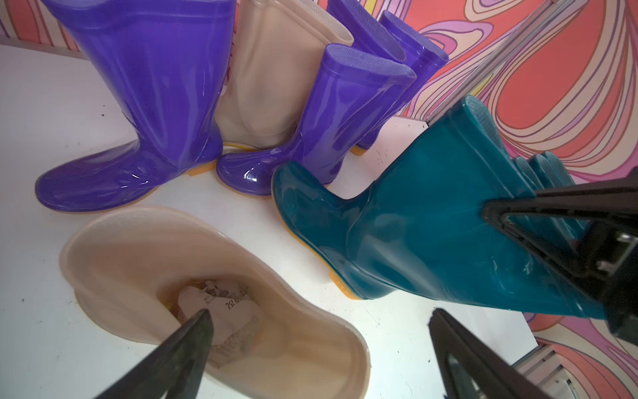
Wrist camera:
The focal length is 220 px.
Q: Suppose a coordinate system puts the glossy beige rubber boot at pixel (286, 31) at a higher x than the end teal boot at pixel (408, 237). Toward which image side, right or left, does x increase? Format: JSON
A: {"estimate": "left"}
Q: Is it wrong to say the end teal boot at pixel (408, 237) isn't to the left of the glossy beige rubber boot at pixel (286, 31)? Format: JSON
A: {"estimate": "no"}
